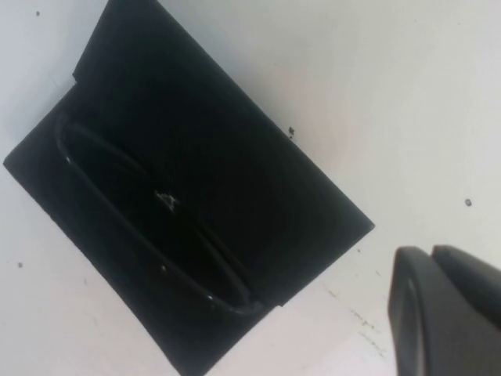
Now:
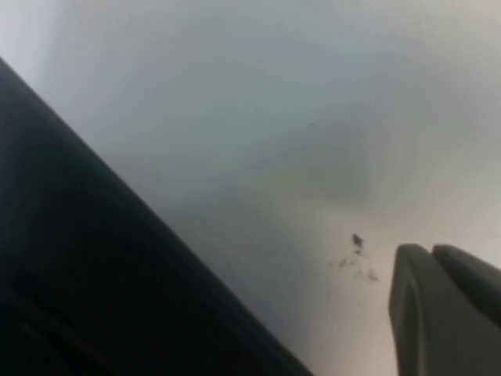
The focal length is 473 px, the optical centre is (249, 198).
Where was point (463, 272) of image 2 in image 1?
on the gripper
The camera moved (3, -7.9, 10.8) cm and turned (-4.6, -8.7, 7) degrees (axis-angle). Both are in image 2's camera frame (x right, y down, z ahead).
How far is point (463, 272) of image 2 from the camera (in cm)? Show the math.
Same point in image 1: it moves with the camera, so can't triangulate
Depth ≈ 9.3 cm
